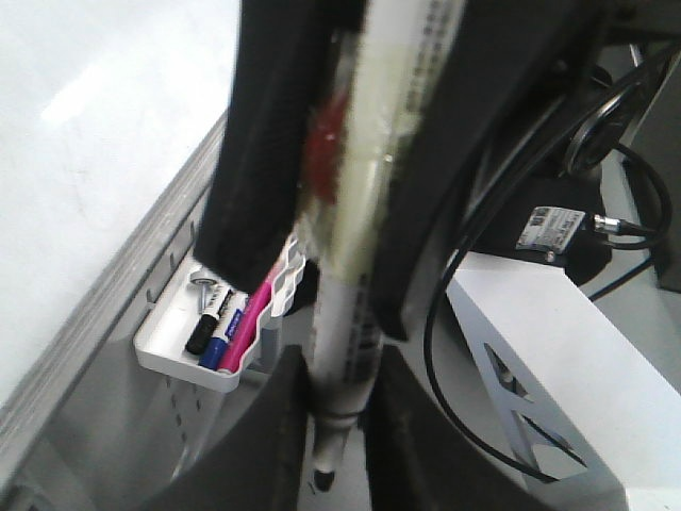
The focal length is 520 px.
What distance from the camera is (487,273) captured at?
454 millimetres

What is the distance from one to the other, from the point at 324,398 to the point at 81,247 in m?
0.20

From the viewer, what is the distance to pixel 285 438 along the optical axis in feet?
0.28

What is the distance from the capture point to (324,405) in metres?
0.11

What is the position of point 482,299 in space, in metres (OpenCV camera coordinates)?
(0.119, 0.055, 0.444)

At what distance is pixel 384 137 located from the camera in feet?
0.25

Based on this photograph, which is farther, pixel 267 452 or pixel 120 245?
pixel 120 245

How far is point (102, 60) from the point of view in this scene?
0.29 metres

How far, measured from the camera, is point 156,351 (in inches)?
16.02

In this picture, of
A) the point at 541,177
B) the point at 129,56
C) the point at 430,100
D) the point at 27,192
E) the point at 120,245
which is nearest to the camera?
the point at 430,100

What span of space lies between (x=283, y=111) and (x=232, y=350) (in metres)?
0.37

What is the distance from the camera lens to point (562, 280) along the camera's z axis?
0.47 metres

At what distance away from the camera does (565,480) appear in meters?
0.46

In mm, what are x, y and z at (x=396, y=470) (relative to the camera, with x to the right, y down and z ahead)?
(9, 38, 86)

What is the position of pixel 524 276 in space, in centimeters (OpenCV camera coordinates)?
(15.9, 3.7, 45.9)

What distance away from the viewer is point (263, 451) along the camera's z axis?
7.7 cm

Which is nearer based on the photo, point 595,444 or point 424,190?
point 424,190

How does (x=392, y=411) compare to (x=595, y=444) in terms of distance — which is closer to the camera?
(x=392, y=411)

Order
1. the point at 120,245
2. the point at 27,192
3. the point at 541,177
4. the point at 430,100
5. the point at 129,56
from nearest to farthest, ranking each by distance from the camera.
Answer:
the point at 430,100 → the point at 27,192 → the point at 120,245 → the point at 129,56 → the point at 541,177

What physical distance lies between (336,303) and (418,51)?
0.152ft

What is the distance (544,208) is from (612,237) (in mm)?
119

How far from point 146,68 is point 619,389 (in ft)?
1.43
